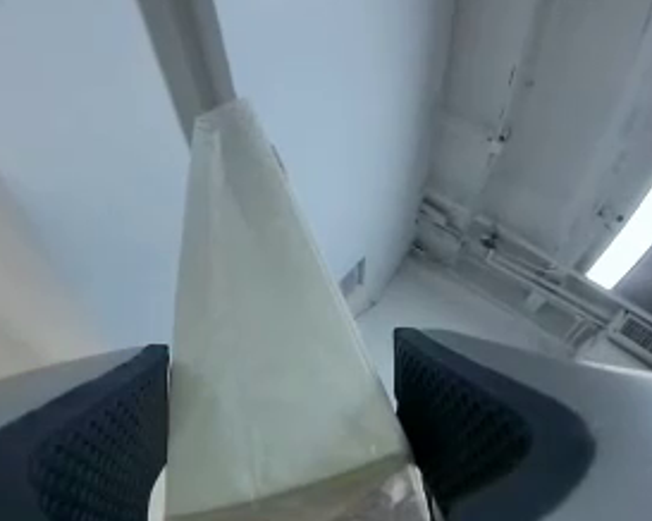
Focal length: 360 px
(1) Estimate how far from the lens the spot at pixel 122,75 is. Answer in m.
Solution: 0.839 m
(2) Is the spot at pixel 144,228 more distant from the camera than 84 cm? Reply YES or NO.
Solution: YES
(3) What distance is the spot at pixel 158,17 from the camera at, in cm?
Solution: 80.2 cm
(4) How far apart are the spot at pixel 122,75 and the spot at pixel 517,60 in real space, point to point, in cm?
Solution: 191.8 cm
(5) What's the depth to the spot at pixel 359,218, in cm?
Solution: 224.4 cm
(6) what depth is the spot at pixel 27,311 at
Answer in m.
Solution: 0.531 m
